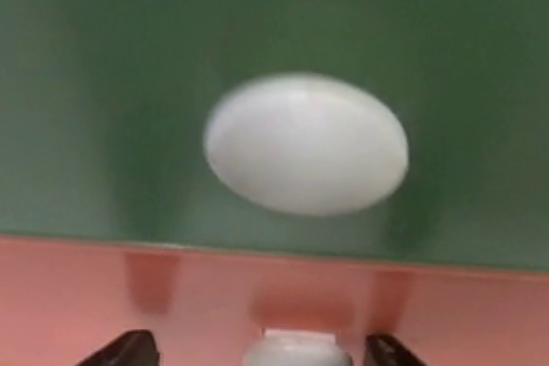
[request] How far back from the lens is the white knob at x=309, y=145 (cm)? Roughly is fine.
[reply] 9
